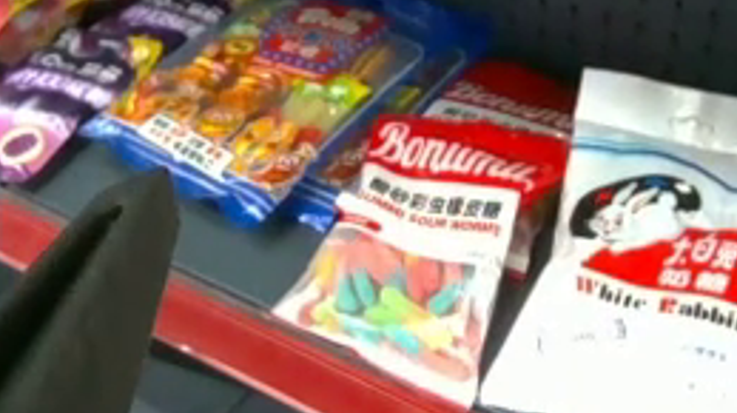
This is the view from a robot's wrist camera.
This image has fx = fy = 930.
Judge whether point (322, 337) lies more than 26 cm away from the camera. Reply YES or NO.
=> YES
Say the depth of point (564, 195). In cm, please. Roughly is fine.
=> approx. 53 cm
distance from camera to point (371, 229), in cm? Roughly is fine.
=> approx. 55 cm
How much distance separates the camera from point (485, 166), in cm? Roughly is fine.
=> approx. 54 cm
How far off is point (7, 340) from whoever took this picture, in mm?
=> approx. 94 mm
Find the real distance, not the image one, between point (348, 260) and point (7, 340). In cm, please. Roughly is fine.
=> approx. 45 cm
